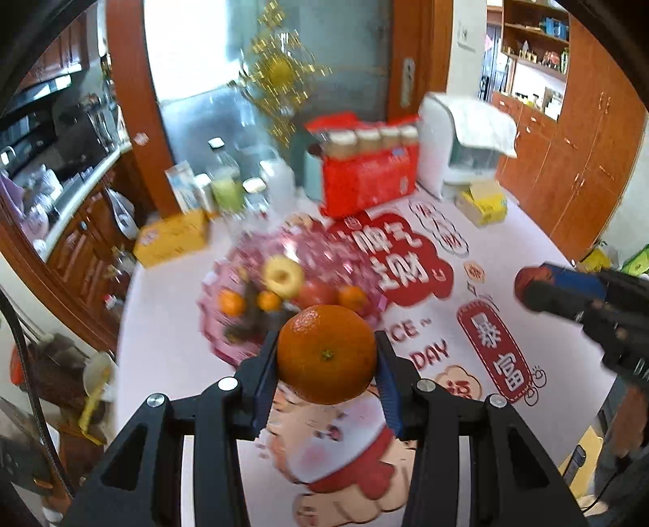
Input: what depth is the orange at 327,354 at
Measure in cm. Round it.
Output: 9 cm.
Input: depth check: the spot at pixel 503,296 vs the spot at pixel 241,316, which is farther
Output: The spot at pixel 503,296.
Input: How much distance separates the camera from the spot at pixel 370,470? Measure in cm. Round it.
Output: 25 cm.
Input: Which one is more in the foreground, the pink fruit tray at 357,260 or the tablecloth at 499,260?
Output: The pink fruit tray.
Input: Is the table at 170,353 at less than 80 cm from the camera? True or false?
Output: True.
